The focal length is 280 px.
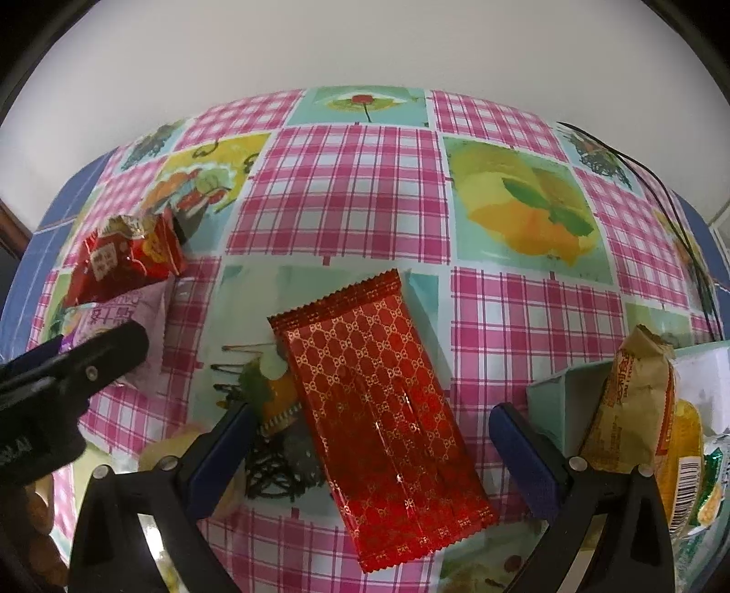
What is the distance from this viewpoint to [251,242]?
14.1cm

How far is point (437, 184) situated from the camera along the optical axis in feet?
0.496

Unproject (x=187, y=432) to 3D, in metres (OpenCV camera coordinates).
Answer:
(-0.084, 0.051, 0.102)

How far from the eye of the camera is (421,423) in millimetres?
101

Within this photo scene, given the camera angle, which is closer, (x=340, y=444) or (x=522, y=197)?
(x=340, y=444)

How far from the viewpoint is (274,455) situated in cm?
10.6

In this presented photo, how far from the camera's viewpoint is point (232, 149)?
17.3cm

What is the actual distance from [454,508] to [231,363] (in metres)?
0.116

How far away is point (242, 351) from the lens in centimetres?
12.2

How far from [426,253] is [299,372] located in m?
0.083

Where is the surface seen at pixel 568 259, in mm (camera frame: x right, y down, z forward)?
(118, -37, 134)

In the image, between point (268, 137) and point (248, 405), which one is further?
point (268, 137)

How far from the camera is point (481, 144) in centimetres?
16.8

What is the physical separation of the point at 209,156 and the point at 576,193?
291 millimetres

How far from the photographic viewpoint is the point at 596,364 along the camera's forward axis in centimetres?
8.5

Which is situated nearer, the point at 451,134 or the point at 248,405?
the point at 248,405

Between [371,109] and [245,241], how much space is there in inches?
6.11

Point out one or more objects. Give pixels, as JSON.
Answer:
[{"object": "tan packet", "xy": [631, 402]}]
